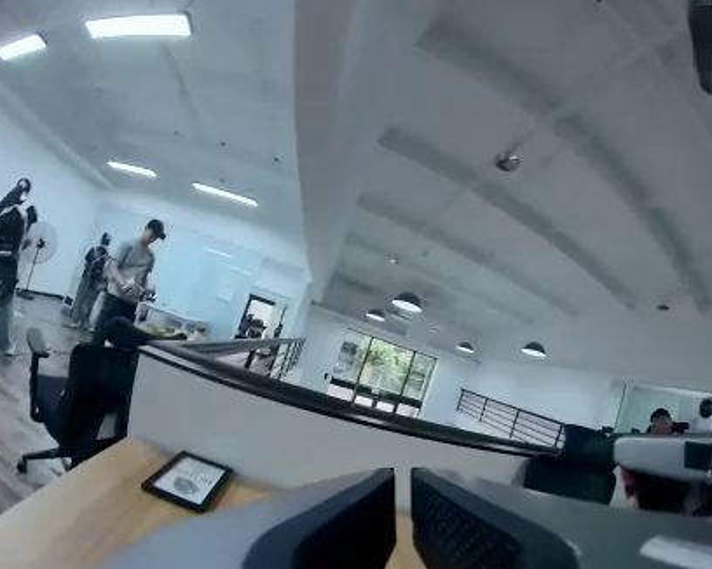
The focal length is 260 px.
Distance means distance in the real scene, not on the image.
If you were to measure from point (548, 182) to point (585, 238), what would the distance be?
4.225 ft

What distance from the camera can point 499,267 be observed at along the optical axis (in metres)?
4.796

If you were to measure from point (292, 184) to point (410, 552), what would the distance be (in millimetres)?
5503

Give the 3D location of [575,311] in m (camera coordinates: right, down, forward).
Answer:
(5.083, 0.403, 4.892)

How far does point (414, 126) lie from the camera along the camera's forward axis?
295.8 centimetres

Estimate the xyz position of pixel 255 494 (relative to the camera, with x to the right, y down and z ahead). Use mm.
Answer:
(-282, 512, 530)

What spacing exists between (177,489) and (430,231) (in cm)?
488.5

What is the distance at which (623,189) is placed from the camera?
6.494 feet

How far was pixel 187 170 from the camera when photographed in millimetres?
5224

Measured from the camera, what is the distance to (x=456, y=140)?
113.55 inches

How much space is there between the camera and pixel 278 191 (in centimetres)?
526.1

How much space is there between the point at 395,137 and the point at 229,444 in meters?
3.579

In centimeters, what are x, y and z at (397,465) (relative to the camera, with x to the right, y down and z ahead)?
(10.5, 52.5, 64.6)

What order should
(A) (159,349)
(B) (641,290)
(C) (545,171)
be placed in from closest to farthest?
1. (A) (159,349)
2. (C) (545,171)
3. (B) (641,290)

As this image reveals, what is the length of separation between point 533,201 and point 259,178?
4.720 metres

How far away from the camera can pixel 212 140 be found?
4.440 m

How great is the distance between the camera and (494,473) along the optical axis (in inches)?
26.39

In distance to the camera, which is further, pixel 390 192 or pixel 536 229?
pixel 390 192

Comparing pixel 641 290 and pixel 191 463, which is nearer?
pixel 191 463

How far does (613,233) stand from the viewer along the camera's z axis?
268.1 cm

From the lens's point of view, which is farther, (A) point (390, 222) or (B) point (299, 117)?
(A) point (390, 222)

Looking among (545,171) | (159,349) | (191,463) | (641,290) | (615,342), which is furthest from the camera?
(615,342)

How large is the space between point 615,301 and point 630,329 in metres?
0.733
